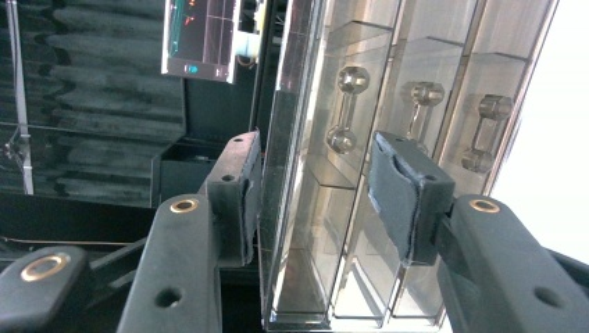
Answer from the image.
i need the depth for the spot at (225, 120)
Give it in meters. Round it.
1.36 m.

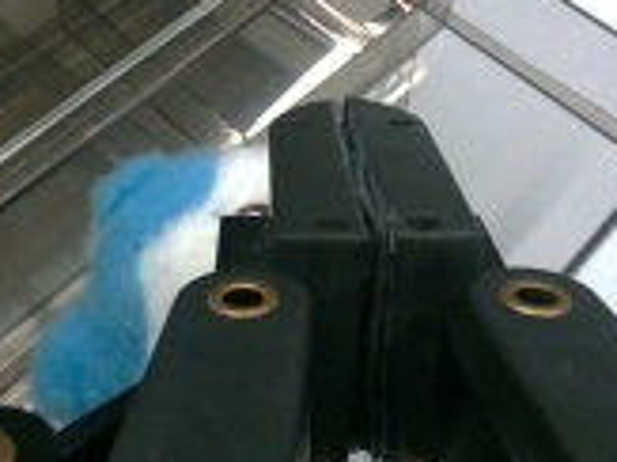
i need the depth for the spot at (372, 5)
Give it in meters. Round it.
0.21 m.

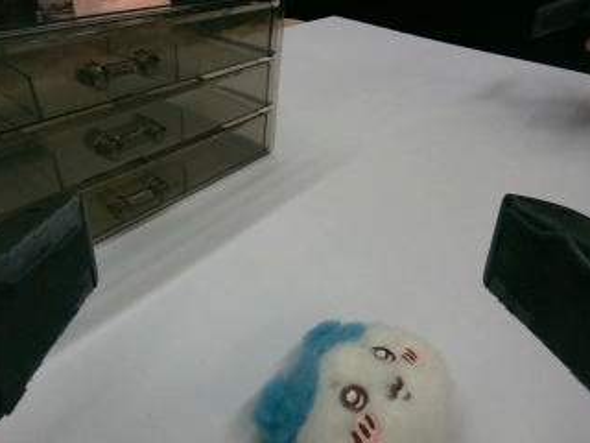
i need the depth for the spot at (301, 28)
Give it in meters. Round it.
0.62 m.

